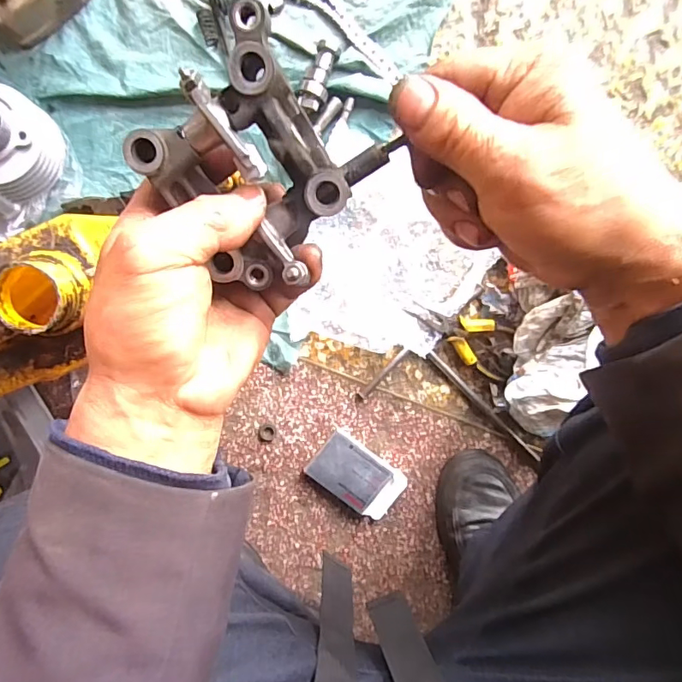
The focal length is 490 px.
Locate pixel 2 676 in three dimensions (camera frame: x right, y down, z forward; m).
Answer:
(-0.132, 0.131, 0.177)

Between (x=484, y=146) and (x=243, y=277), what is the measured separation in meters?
0.108

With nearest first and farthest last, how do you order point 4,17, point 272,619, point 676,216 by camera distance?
point 272,619, point 4,17, point 676,216

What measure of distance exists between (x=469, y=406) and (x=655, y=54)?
437 mm

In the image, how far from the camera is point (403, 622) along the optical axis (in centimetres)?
38.0

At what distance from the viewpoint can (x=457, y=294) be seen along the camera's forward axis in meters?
0.577

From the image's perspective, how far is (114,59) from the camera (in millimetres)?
538

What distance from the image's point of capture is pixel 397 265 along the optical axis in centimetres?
56.7

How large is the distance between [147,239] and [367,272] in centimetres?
40.7

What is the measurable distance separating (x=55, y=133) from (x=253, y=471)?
1.511 ft

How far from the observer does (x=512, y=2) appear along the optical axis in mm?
552

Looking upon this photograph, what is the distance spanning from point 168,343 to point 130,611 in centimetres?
10.6

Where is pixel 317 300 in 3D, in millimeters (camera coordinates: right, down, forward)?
(-30, -46, 562)

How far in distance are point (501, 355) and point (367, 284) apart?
6.83 inches

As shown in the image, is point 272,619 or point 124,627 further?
point 272,619

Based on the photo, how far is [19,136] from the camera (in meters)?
0.485

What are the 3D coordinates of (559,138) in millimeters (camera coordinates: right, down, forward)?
(73, -69, 173)

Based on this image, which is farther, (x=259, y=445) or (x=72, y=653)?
(x=259, y=445)

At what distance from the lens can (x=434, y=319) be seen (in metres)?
0.569

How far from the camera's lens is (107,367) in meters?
0.179

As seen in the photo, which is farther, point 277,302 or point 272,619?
point 272,619

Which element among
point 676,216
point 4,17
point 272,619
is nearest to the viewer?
point 272,619

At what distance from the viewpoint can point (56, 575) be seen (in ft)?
0.581
